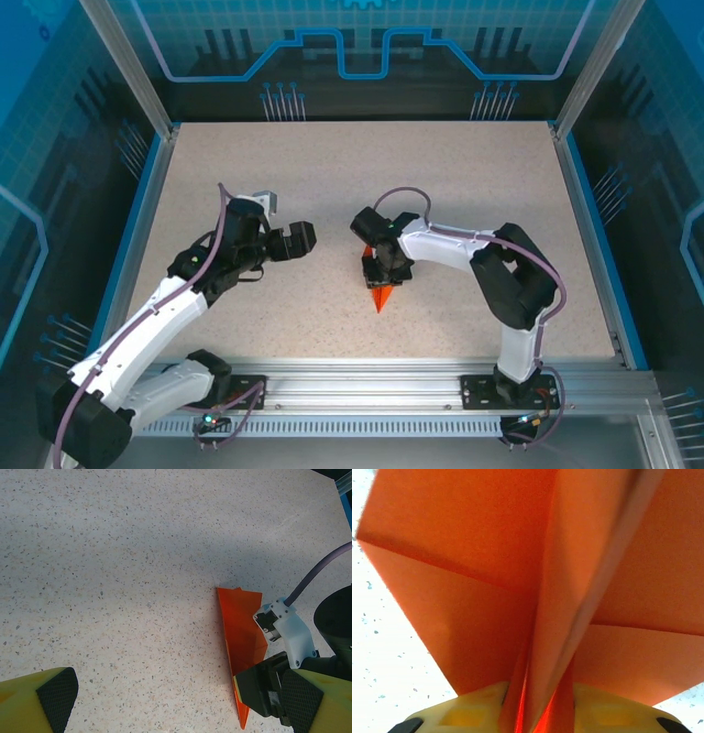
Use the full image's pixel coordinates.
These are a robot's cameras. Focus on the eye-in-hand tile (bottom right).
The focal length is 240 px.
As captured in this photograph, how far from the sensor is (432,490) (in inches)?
2.66

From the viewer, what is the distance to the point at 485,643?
0.081 m

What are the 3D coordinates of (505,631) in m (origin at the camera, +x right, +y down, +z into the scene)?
(-0.008, 0.010, 0.080)

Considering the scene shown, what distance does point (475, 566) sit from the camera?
0.074m

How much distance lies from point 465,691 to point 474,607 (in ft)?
0.113

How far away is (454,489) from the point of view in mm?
68

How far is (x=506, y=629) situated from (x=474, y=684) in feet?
0.085

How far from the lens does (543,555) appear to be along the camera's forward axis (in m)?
0.072

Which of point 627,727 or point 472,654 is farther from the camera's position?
point 472,654

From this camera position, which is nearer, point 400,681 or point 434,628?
point 434,628

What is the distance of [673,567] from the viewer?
0.068 meters

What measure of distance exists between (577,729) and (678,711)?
0.061 meters

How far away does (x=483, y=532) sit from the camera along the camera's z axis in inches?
2.80

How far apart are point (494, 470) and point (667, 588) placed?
0.061 meters

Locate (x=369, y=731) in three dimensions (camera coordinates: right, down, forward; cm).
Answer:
(-8.7, 7.2, 13.1)

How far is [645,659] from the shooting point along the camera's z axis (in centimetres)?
7.8

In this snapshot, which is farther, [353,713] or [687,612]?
[353,713]
